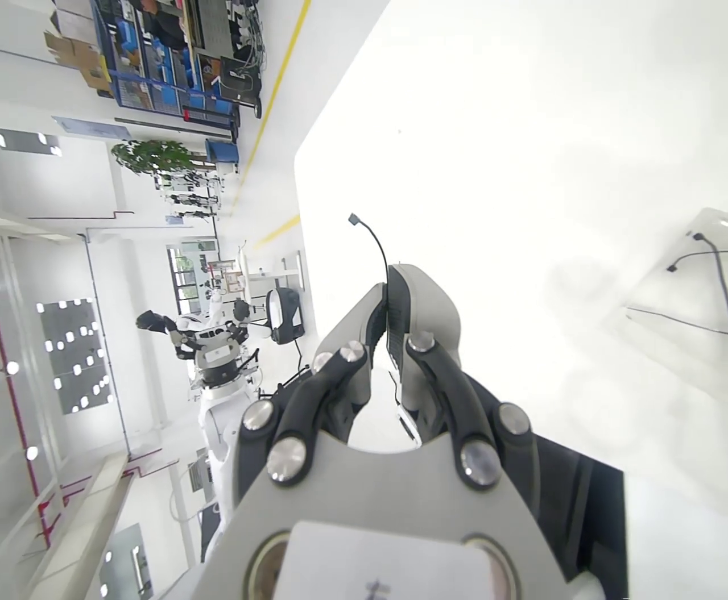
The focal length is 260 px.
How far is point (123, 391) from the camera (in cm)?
514.4
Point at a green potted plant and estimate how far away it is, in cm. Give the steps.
Location: (152, 157)
Edge pixels: (155, 140), (155, 173)
Size in the image = 173 - 140 = 33 px
True size: about 57.3 cm
Distance from the camera = focal length * true size / size in the image = 260 * 57.3 / 33 = 451.5 cm
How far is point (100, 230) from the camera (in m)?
5.09
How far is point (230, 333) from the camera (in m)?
0.51
